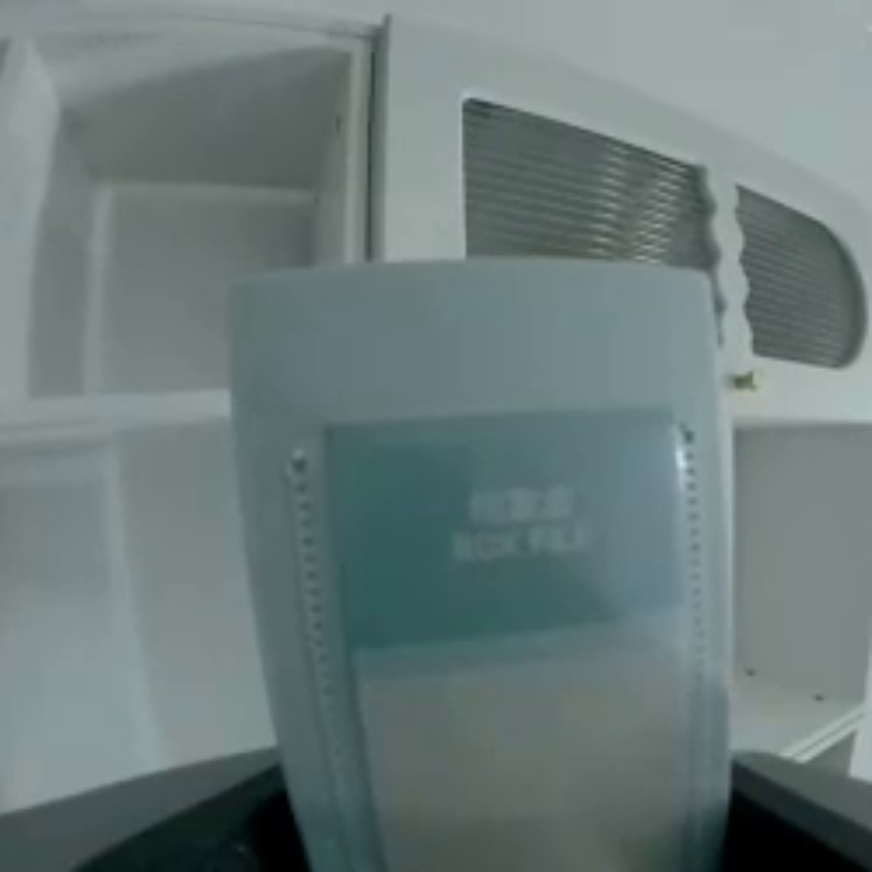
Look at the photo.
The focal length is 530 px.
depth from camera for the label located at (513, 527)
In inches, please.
3.1 in

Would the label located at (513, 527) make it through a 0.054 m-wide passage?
yes

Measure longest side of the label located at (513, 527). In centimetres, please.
5.2 cm

